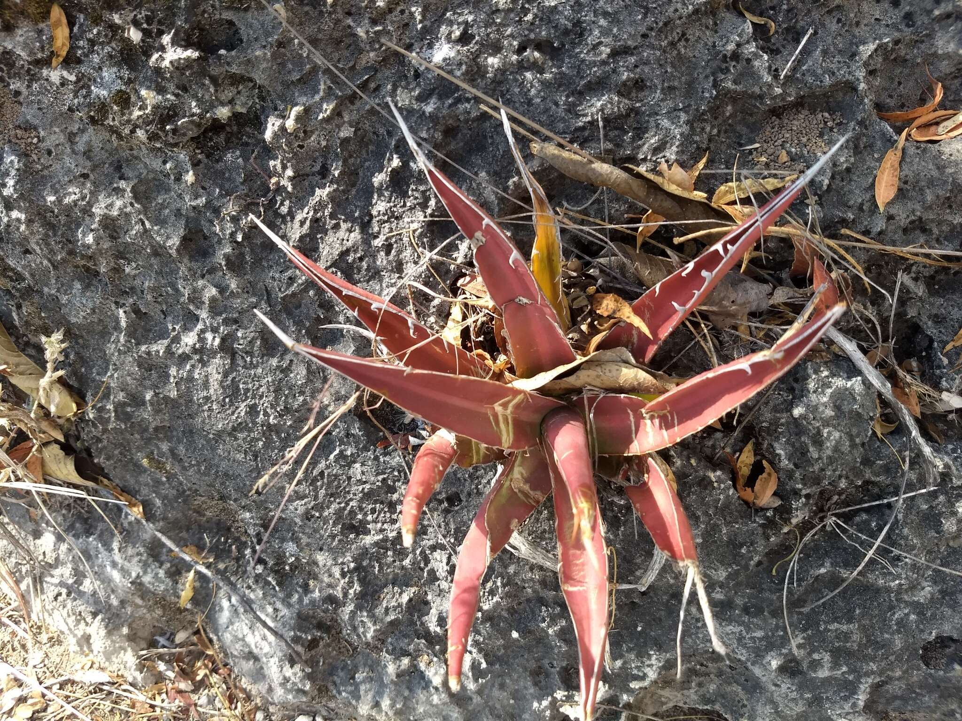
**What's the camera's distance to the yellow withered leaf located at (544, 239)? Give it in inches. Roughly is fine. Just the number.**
15

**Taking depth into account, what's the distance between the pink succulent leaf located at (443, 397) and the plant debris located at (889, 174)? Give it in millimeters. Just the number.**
248

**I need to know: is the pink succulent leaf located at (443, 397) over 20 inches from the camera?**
no

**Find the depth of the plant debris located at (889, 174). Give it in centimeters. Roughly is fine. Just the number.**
40

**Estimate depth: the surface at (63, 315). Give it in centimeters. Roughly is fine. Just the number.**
48

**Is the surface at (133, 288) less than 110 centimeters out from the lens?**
yes

